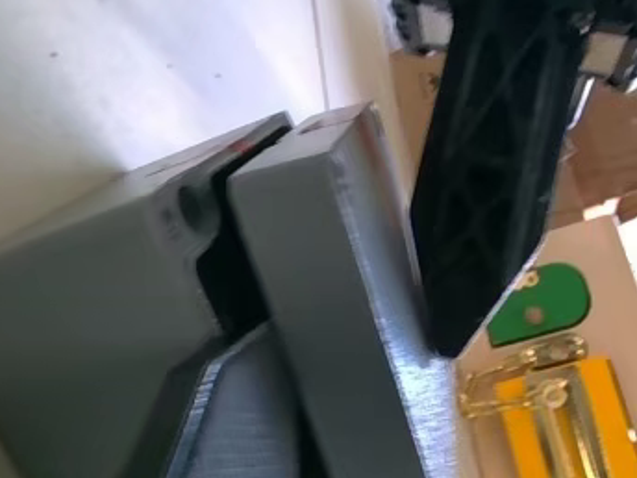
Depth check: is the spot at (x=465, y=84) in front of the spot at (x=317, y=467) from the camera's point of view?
no

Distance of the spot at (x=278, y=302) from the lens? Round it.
about 10 centimeters

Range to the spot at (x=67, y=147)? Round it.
about 13 centimeters

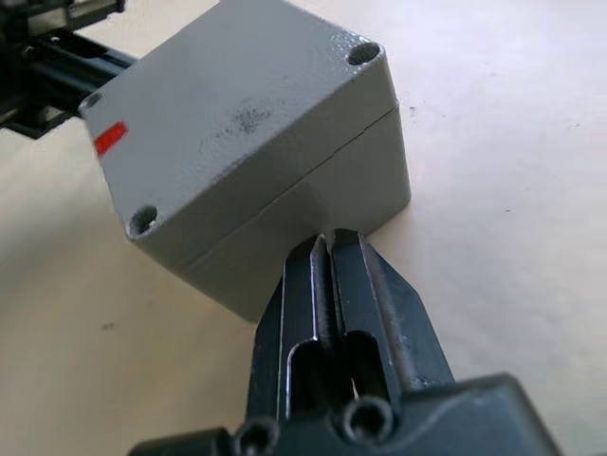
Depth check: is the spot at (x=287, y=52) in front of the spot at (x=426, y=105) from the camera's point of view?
yes

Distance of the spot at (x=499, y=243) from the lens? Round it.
about 12 centimeters

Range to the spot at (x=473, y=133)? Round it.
about 14 centimeters

